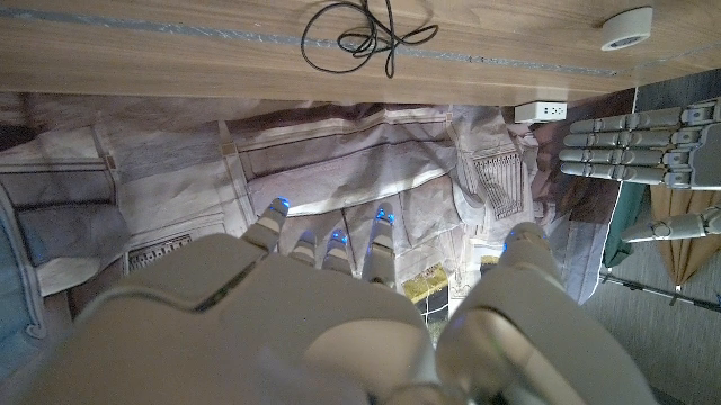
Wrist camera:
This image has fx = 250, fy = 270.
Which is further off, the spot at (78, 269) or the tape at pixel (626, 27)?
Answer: It would be the spot at (78, 269).
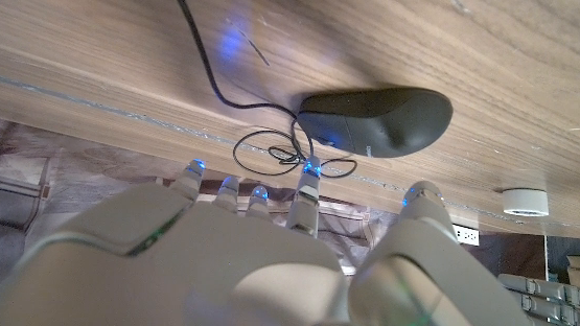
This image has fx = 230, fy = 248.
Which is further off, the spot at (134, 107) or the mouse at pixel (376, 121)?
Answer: It would be the spot at (134, 107).
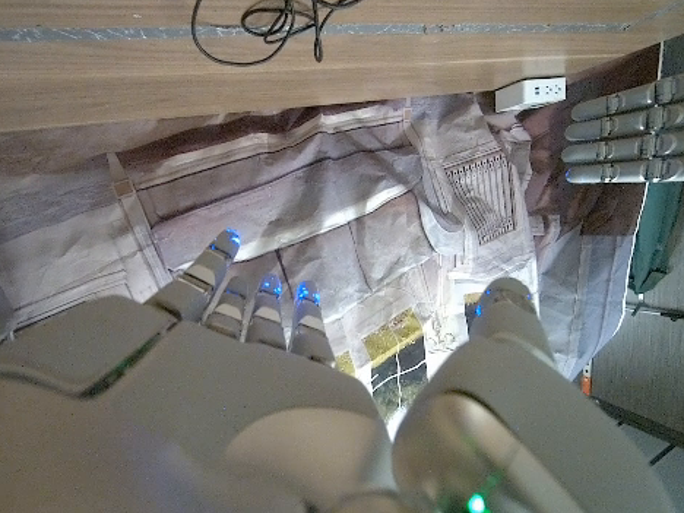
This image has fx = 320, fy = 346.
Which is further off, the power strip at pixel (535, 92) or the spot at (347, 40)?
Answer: It would be the power strip at pixel (535, 92).
